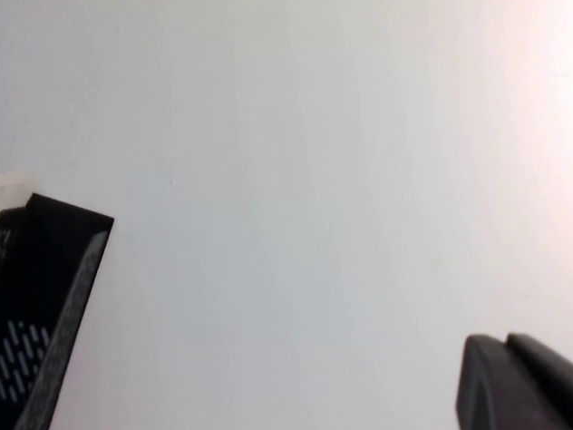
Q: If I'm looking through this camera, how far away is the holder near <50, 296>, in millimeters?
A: 563
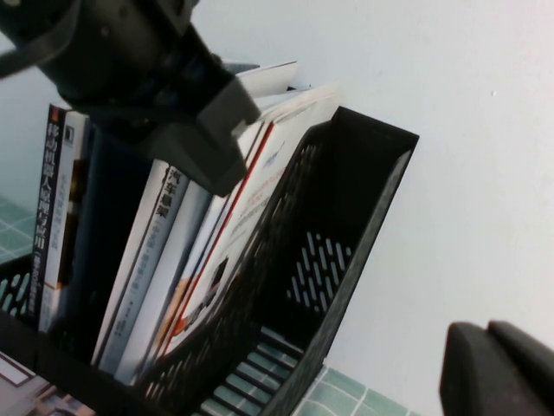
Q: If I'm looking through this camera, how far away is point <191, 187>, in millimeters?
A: 340
